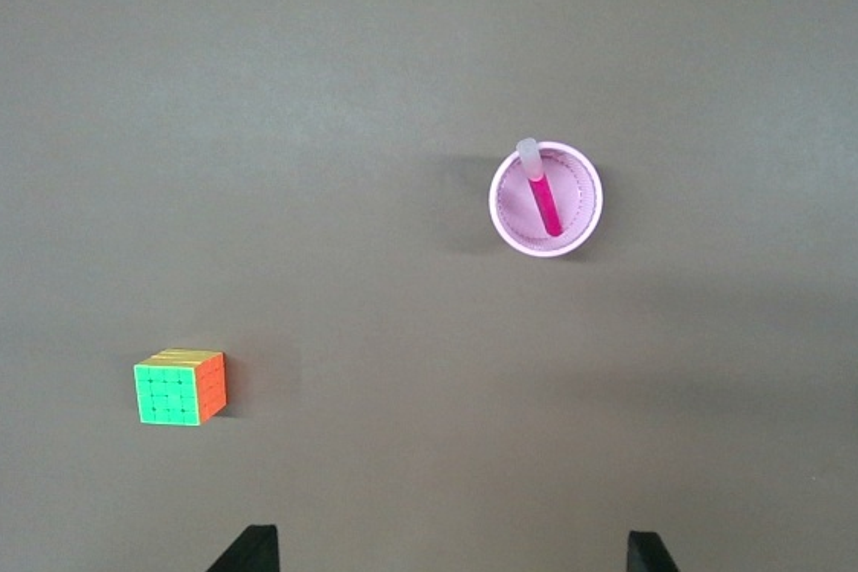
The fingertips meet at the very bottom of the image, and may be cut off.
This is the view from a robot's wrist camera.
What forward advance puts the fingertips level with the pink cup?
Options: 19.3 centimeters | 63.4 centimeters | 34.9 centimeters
34.9 centimeters
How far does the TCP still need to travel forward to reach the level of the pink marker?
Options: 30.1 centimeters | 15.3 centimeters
30.1 centimeters
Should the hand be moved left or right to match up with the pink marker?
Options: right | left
right
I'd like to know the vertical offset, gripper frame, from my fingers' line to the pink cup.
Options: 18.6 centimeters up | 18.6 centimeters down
18.6 centimeters up
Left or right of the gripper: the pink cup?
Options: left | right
right
